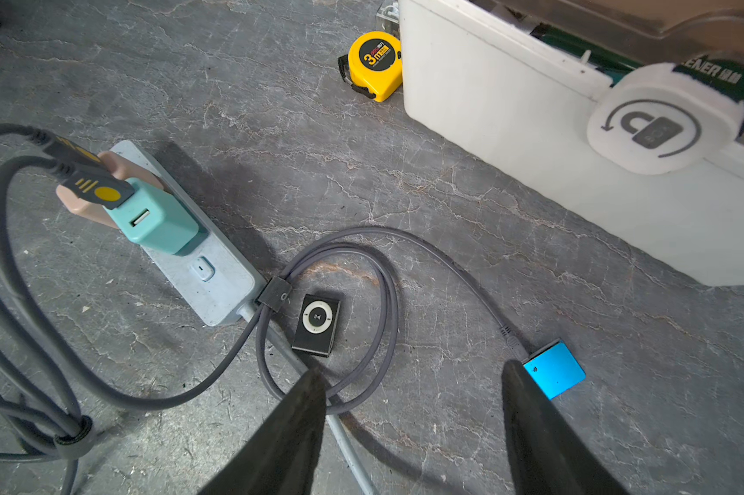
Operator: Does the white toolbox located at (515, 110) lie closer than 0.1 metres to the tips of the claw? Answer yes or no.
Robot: no
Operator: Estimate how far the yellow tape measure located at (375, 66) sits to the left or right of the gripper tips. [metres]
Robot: left by 0.033 metres
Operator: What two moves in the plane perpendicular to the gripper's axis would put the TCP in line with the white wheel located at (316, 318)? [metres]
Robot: left by 0.072 metres / down by 0.072 metres
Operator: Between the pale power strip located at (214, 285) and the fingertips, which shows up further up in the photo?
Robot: the pale power strip located at (214, 285)
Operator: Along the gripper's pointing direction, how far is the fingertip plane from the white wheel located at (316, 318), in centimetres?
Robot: 11.0 centimetres
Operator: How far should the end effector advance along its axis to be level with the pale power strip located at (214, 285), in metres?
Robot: 0.111 metres
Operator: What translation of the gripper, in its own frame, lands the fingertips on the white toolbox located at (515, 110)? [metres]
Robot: right by 0.069 metres / up by 0.066 metres / forward by 0.142 metres
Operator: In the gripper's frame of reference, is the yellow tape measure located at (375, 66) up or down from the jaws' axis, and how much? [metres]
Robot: up by 0.092 metres
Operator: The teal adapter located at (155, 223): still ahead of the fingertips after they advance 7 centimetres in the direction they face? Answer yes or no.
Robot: yes
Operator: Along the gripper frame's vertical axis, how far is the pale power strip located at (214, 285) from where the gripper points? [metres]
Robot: down by 0.044 metres
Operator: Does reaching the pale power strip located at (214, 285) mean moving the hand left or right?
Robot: left
